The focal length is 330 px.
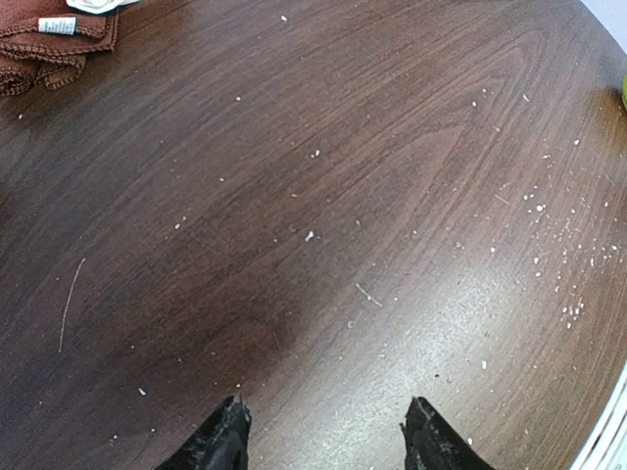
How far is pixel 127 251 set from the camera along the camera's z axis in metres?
0.153

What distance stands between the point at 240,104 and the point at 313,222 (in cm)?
8.3

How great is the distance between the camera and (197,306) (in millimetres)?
155

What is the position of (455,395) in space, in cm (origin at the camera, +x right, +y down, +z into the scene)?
(7.9, 8.8, 17.0)

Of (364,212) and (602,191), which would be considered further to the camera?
(602,191)

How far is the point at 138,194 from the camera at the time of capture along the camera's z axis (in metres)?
0.159

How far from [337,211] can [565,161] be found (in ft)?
0.696

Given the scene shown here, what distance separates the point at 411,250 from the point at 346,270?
0.040m

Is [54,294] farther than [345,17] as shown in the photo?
No

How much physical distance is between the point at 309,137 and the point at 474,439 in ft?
0.691

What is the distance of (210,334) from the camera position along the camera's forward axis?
15.4 centimetres

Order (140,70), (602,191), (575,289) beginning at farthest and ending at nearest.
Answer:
(602,191)
(575,289)
(140,70)

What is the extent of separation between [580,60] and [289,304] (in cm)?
42.7

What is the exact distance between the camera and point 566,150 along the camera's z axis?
226 mm

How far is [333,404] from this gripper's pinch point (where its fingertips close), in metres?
0.072

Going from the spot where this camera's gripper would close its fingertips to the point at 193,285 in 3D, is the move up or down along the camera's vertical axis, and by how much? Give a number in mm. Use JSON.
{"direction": "up", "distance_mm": 33}

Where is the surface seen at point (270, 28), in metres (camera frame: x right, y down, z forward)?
(-0.035, -0.149, 0.193)

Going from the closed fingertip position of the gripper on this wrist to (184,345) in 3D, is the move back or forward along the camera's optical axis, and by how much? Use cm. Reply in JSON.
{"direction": "forward", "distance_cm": 5.7}

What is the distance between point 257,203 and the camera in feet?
0.558

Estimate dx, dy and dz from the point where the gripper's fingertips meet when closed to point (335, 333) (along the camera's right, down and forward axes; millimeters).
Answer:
(6, -8, 72)

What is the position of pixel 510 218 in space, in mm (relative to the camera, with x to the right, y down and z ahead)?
(128, -18, 198)

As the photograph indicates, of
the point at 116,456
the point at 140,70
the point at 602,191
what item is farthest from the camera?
the point at 602,191

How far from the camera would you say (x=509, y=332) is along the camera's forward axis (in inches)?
7.23

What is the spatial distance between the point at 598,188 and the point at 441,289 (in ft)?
0.682

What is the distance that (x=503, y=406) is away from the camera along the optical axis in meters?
0.174

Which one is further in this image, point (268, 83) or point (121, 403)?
point (268, 83)

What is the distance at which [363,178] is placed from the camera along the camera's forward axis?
0.183 metres
